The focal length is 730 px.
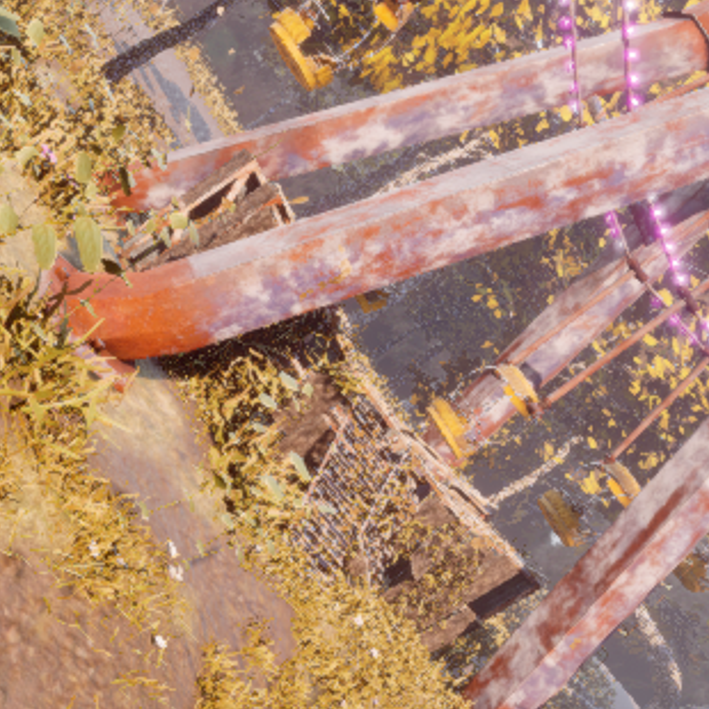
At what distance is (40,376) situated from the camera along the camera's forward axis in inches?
303

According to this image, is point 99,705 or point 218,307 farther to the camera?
point 218,307

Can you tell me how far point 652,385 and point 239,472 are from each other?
3438 cm

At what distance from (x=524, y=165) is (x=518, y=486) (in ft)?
137

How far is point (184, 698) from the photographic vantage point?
801 centimetres

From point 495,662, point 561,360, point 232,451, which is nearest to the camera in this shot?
point 232,451

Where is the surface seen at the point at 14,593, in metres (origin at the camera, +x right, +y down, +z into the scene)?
(-3.00, 2.10, 6.18)

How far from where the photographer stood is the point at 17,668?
5.75 meters

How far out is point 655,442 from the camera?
4421 cm

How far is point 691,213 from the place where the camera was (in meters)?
23.0

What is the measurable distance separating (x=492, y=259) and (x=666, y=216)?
2473 centimetres

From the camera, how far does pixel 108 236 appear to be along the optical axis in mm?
17456

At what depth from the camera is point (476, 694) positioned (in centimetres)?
2021

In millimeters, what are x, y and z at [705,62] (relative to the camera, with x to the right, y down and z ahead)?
(9071, -7799, 20648)

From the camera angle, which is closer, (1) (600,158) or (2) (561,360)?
(1) (600,158)

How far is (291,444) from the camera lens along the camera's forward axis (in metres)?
17.3

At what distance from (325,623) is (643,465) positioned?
36628 millimetres

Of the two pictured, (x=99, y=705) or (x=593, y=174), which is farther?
(x=593, y=174)

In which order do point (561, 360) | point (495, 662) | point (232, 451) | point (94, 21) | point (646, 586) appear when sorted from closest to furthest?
point (232, 451) < point (646, 586) < point (495, 662) < point (561, 360) < point (94, 21)

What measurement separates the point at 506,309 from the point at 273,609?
41.7 metres

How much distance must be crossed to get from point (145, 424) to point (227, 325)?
86.8 inches

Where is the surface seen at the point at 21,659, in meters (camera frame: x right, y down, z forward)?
(-2.77, 2.52, 5.85)

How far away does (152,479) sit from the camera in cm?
1113
